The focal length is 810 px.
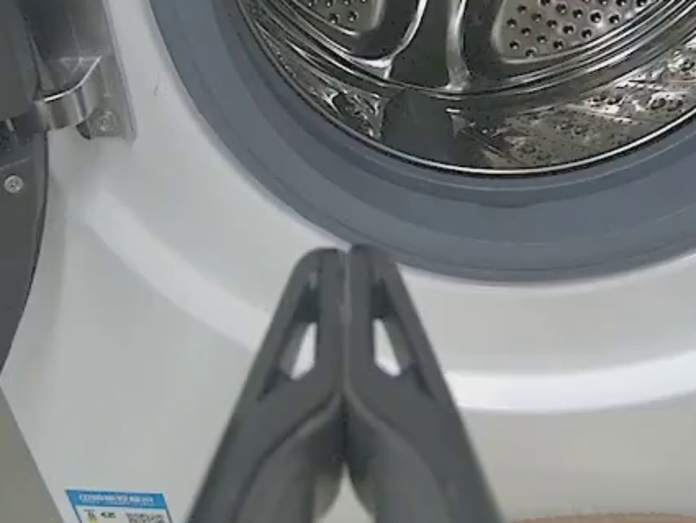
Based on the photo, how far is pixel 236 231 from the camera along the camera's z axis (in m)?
0.427

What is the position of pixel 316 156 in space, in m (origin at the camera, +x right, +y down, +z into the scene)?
(-0.019, -0.055, 0.417)

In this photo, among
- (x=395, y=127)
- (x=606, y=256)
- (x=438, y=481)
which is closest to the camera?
(x=438, y=481)

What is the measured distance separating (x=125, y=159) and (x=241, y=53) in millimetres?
82

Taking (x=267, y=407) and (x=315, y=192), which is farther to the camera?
(x=315, y=192)

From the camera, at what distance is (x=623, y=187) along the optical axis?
0.436 meters

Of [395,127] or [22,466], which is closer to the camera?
[395,127]

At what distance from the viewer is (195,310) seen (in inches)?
17.33

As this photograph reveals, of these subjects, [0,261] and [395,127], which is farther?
[395,127]

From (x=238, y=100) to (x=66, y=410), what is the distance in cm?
24.3

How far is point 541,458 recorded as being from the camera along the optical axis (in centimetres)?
48.7

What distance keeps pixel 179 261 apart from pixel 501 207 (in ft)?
0.607

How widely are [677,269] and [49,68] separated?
0.326 meters

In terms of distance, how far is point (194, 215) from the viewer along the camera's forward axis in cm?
42.1

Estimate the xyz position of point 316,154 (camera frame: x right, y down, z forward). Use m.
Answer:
(-0.019, -0.056, 0.417)

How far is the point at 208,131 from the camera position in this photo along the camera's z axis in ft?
1.279

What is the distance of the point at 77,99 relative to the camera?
34.7cm

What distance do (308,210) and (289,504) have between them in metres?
0.344

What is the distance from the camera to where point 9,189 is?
33.4cm

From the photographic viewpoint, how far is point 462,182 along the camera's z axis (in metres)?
0.477

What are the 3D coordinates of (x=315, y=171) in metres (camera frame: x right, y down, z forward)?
(-0.019, -0.045, 0.400)

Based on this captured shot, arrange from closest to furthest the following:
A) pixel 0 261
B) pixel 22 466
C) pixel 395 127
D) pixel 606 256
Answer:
1. pixel 0 261
2. pixel 606 256
3. pixel 395 127
4. pixel 22 466

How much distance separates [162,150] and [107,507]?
0.955ft
